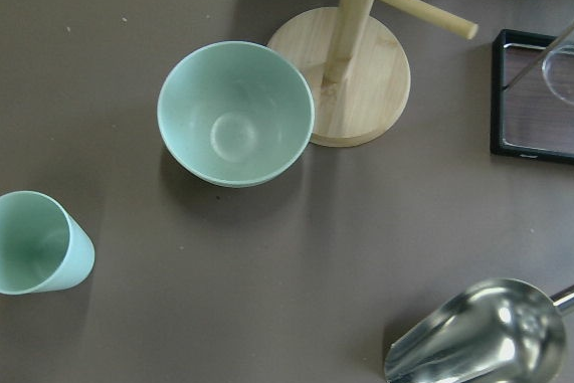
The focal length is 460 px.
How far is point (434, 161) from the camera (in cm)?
45.7
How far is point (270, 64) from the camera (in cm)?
42.1
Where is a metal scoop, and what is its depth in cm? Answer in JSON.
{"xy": [490, 348], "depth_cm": 39.2}
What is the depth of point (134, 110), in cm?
45.7
